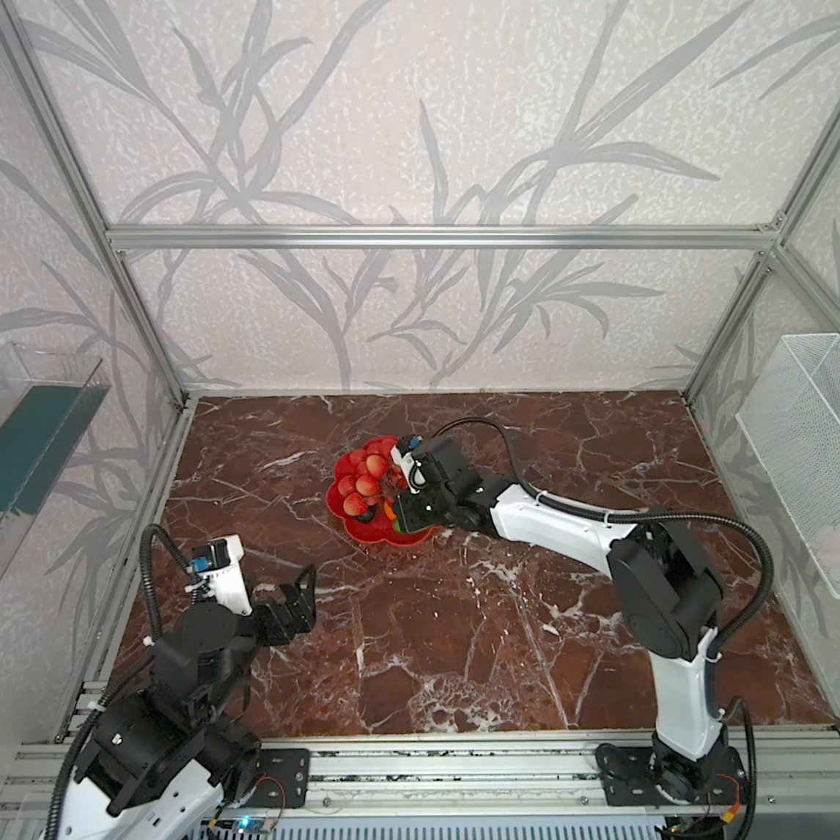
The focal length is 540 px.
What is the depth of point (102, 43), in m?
0.753
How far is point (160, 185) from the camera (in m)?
0.909
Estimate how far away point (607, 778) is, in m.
0.754
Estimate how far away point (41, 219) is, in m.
0.828
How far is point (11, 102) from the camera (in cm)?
76.3
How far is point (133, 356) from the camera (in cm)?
110.1
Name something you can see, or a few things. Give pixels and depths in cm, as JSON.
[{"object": "green circuit board", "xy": [245, 824], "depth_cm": 72.0}]
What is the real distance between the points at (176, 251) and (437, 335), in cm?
53.2
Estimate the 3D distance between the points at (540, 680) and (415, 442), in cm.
42.1
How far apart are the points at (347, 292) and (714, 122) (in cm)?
67.7
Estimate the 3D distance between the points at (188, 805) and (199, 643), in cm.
25.6
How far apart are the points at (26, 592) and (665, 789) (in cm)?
95.2
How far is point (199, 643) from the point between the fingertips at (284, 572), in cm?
22.4
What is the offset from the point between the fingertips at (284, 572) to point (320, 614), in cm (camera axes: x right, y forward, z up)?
1.6, 19.6, -12.0
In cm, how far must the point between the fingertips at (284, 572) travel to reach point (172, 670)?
23.2
